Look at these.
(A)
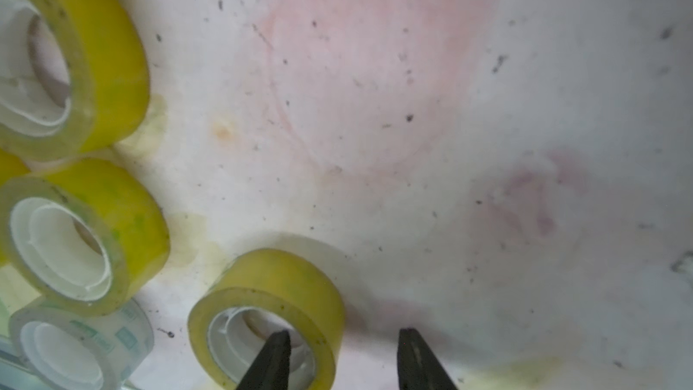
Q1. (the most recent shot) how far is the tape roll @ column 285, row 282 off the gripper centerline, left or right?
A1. left: 1.7 centimetres

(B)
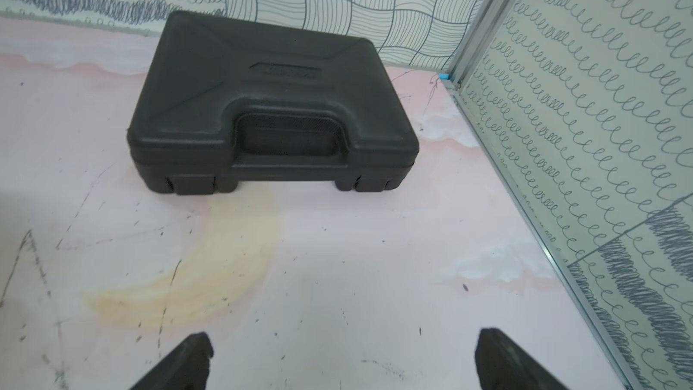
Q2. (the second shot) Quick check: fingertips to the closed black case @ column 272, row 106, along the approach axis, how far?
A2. 19.7 centimetres

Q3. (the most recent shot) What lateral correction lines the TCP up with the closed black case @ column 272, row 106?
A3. left: 6.3 centimetres

